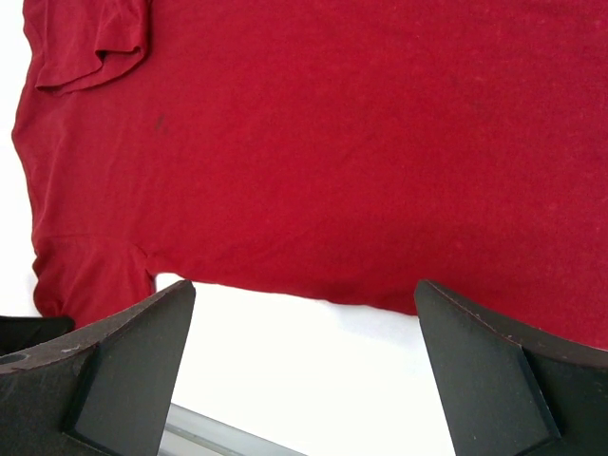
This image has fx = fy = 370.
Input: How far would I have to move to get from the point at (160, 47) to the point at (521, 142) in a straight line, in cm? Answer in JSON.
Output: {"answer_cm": 34.4}
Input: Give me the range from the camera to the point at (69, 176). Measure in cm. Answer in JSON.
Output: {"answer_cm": 43.6}
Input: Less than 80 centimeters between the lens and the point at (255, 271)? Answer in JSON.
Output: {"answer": true}
